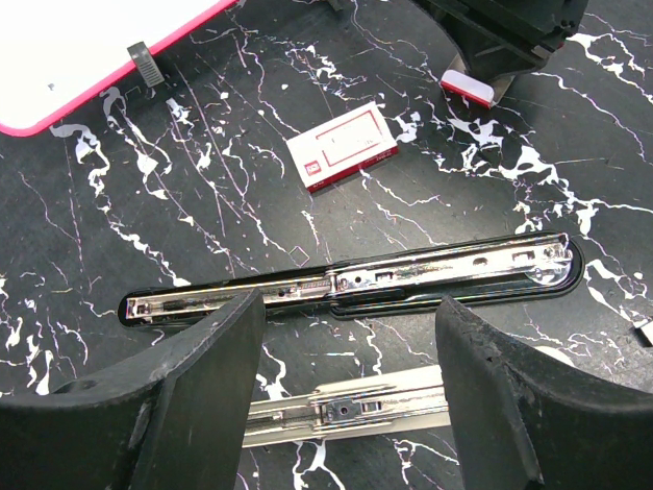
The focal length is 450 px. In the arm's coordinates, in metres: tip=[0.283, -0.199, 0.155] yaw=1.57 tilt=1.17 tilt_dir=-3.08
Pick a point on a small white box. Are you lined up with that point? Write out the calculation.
Small white box: at (350, 142)
Where the gripper would land if lowered vertically: (383, 340)
Offset right in the image ~ -0.019 m
Offset up in the image ~ 0.132 m
Image right, in the arm's axes = (cos(yaw), sin(yaw)) = (cos(1.57), sin(1.57)) = (0.001, 1.000)
Image up, in the arm's axes = (-sin(yaw), cos(yaw)) = (-1.000, 0.001)
Move = offset right * image right + offset up * image up = -0.019 * (0.001, 1.000) + 0.132 * (-1.000, 0.001) = (-0.132, -0.019) m
New position = tip + move = (0.283, -0.199) + (-0.132, -0.019) = (0.151, -0.218) m
Distance to move = sqrt((-0.132)**2 + (-0.019)**2) = 0.133 m
Lined up (within 0.02 m)? 0.133 >= 0.02, so no
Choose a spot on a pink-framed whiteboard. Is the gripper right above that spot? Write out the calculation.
Pink-framed whiteboard: at (28, 52)
Where the gripper would land if lowered vertically: (383, 340)
Offset right in the image ~ -0.239 m
Offset up in the image ~ 0.194 m
Image right, in the arm's axes = (cos(yaw), sin(yaw)) = (cos(1.57), sin(1.57)) = (0.001, 1.000)
Image up, in the arm's axes = (-sin(yaw), cos(yaw)) = (-1.000, 0.001)
Move = offset right * image right + offset up * image up = -0.239 * (0.001, 1.000) + 0.194 * (-1.000, 0.001) = (-0.194, -0.239) m
New position = tip + move = (0.283, -0.199) + (-0.194, -0.239) = (0.089, -0.438) m
Distance to move = sqrt((-0.194)**2 + (-0.239)**2) = 0.308 m
Lined up (within 0.02 m)? 0.308 >= 0.02, so no
